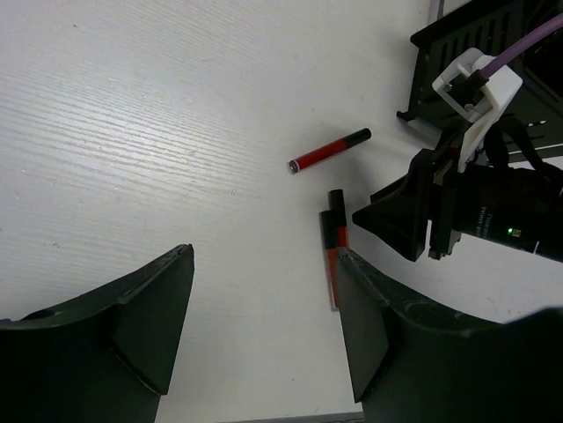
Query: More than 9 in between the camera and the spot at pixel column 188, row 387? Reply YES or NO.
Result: YES
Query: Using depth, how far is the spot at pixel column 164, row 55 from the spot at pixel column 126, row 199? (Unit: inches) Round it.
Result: 5 in
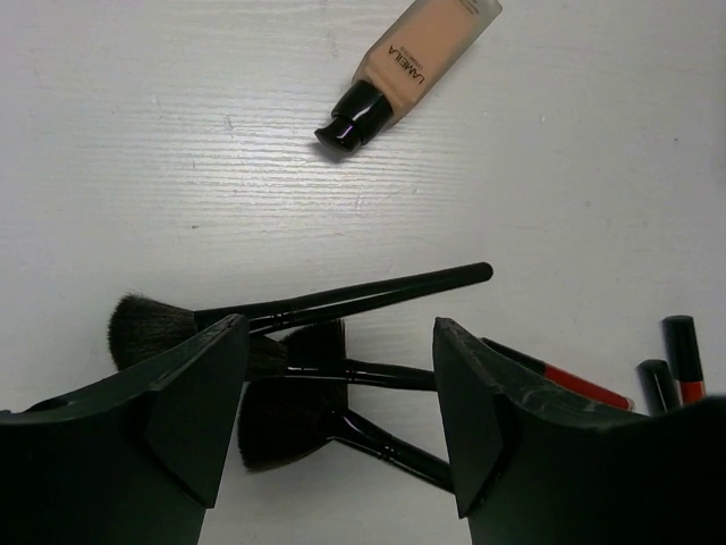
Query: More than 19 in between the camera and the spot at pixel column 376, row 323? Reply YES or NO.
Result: NO
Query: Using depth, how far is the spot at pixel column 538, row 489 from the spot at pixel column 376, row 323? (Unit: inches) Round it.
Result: 7 in
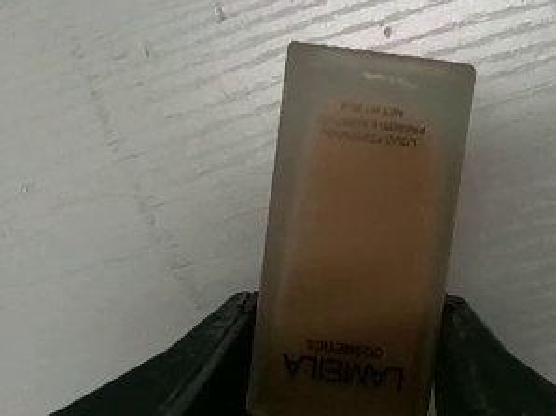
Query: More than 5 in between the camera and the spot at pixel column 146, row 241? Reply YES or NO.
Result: YES
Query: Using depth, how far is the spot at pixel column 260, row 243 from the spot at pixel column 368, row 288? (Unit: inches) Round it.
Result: 2 in
